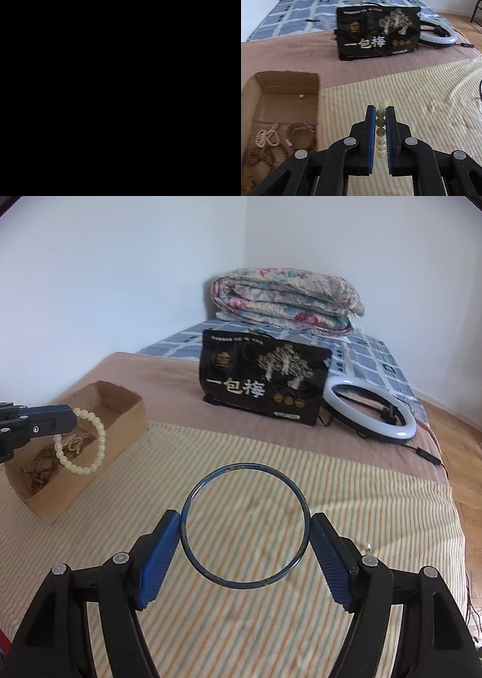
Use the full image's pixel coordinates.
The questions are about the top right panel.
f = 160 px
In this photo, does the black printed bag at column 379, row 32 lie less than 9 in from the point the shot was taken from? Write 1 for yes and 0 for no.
0

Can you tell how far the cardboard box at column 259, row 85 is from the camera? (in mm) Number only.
309

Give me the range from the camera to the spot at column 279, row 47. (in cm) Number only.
45.3

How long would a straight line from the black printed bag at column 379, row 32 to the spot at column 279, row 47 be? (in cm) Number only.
33.0

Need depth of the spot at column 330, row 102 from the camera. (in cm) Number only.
33.4

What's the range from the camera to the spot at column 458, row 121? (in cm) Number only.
30.0

